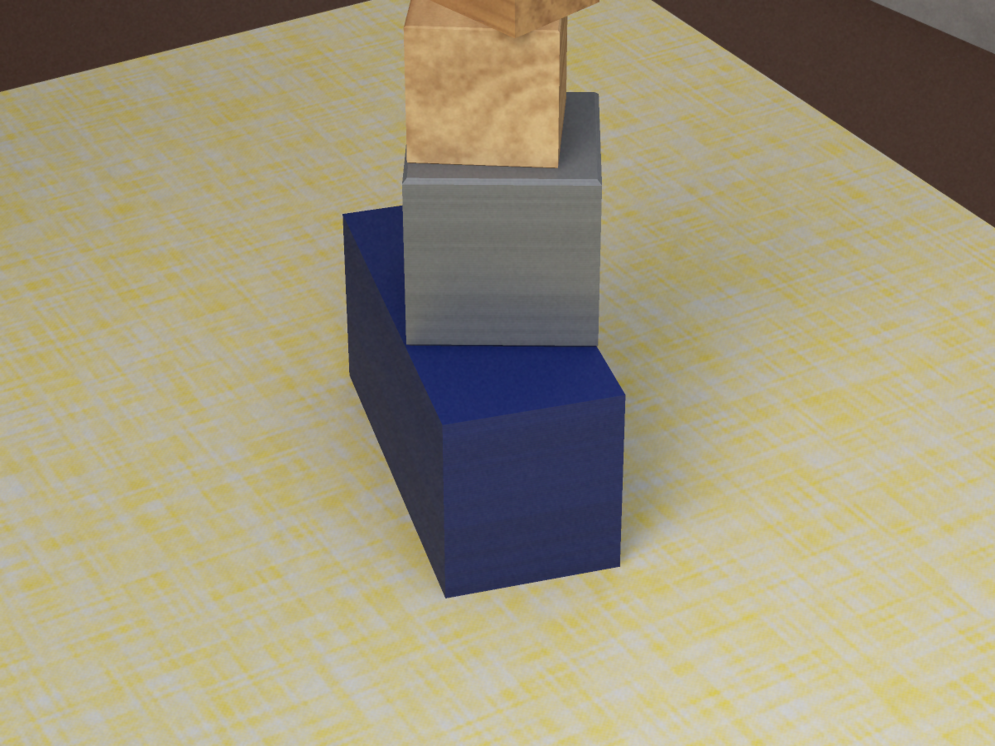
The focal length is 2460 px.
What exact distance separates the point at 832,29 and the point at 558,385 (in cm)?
237.9

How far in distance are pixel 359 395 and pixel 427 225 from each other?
106mm

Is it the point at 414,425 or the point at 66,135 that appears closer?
the point at 414,425

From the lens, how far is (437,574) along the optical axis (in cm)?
62.5

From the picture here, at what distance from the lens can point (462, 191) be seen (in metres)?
0.593

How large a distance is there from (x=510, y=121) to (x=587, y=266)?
4.2 cm

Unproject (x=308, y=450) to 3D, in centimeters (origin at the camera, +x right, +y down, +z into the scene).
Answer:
(-5.2, 2.1, 67.3)

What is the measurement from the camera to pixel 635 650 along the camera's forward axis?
23.72 inches

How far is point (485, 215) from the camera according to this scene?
597 mm

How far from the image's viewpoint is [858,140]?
0.822m

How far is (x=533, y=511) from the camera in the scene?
2.009 feet

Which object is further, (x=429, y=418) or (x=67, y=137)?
(x=67, y=137)

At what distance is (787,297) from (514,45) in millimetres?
189

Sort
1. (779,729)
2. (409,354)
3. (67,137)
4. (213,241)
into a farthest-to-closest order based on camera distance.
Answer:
1. (67,137)
2. (213,241)
3. (409,354)
4. (779,729)

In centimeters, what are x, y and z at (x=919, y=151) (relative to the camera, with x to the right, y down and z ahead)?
(45.7, -24.0, 266.4)

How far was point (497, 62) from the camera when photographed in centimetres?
58.1

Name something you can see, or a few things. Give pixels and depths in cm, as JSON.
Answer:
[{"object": "block", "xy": [484, 433], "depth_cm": 59.5}]

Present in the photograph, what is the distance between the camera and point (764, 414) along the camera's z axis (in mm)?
687
